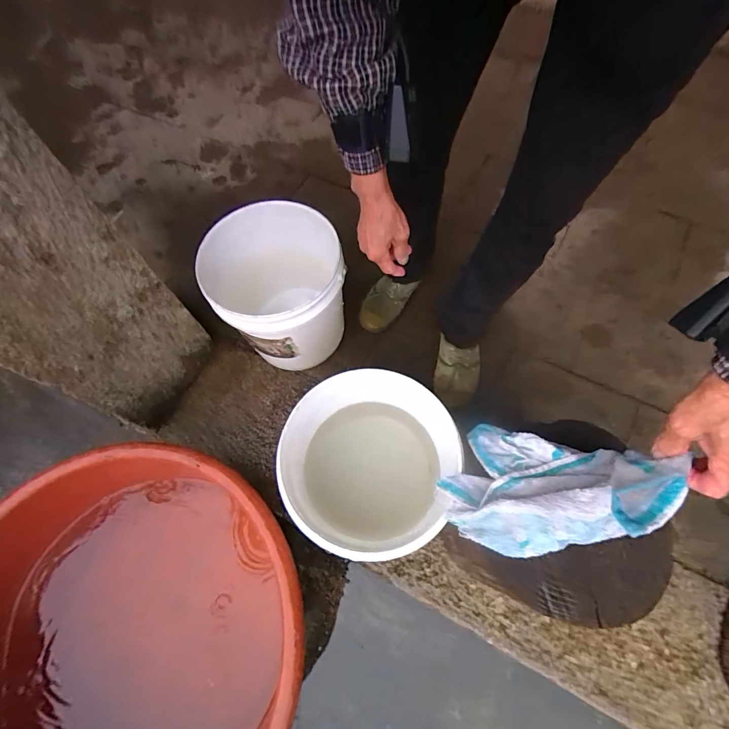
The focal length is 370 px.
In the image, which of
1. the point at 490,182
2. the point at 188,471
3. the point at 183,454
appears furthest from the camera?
the point at 490,182

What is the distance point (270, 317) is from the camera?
629mm

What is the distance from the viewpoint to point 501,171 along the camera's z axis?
1177mm

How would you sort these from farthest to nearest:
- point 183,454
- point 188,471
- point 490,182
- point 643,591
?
1. point 490,182
2. point 188,471
3. point 183,454
4. point 643,591

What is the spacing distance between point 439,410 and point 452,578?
13.93 inches

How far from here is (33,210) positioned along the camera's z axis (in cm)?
44.5

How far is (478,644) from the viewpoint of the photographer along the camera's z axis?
72.4cm

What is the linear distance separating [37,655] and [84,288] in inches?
25.13

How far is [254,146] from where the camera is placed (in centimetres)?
121.5

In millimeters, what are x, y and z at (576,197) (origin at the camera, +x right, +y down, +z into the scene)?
(285, -224, 498)

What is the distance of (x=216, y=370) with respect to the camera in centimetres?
87.8

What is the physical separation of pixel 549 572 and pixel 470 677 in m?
0.408

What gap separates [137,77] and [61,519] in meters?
1.598

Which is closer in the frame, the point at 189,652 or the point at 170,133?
the point at 189,652

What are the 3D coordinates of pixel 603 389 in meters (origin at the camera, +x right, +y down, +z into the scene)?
(0.556, 0.058, 0.860)

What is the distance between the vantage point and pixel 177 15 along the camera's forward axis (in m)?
1.473

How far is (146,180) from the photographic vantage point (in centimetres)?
115.3

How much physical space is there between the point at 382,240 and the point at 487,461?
327 millimetres

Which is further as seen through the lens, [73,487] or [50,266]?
[73,487]

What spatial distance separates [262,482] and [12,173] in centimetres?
60.9

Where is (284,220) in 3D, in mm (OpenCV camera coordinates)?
(-158, -285, 733)

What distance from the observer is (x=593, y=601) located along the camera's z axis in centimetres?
46.4

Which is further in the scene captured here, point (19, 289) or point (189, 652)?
point (189, 652)
